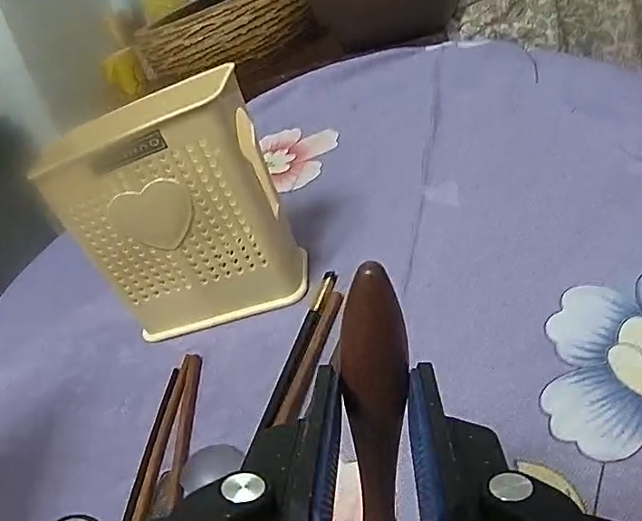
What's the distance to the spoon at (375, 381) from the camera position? 11.7 centimeters
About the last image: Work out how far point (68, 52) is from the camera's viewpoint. 111.5 centimeters
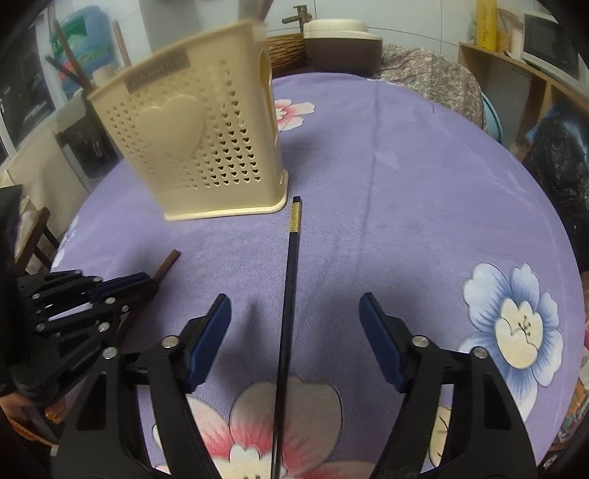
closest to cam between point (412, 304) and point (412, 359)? Point (412, 359)
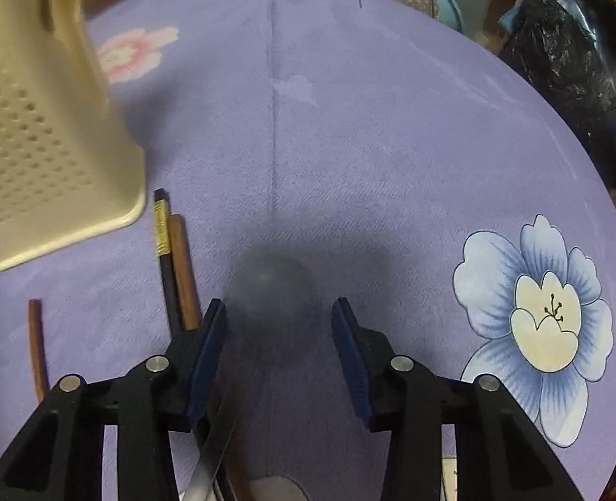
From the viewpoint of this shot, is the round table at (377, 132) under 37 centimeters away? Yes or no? Yes
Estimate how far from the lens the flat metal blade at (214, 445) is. 10.3 centimeters
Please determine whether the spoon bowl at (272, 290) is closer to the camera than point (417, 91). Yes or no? Yes
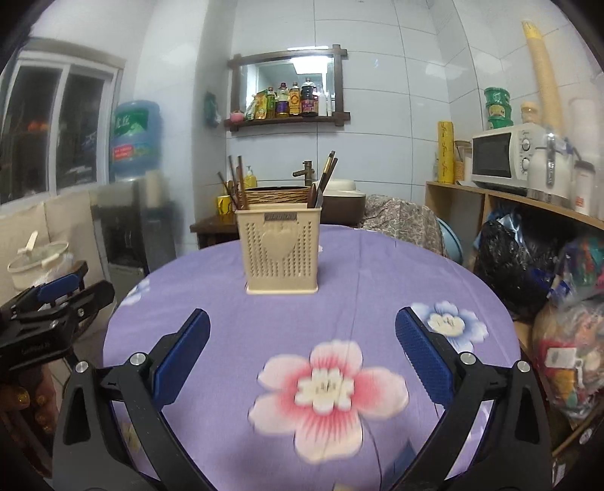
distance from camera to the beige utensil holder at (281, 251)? 39.4 centimeters
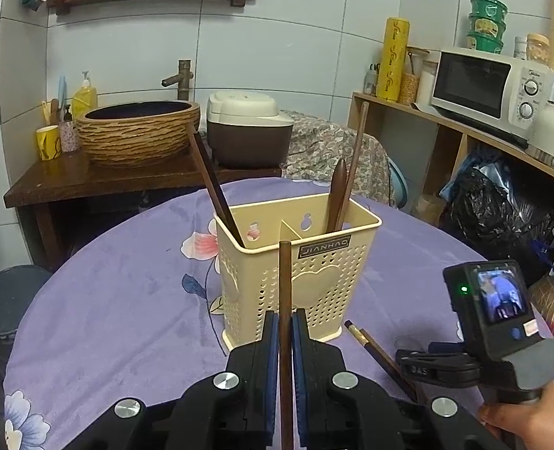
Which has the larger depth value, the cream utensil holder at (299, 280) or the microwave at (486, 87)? The microwave
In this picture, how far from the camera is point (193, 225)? 54.2 centimeters
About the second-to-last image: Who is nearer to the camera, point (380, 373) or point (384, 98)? Point (380, 373)
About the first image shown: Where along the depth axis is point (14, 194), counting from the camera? 110.8 centimeters
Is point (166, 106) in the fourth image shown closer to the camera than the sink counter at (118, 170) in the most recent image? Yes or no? No
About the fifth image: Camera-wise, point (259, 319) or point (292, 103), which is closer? Point (259, 319)
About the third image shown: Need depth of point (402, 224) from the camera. 15.1 centimeters
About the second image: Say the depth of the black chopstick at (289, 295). 14.9 centimeters
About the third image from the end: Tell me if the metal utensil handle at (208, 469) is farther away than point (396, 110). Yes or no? No
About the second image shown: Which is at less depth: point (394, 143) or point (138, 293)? Point (138, 293)
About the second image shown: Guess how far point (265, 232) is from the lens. 18.7 centimeters
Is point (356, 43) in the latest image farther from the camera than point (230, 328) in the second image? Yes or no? Yes
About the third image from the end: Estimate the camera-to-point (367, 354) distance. 8.9 centimeters
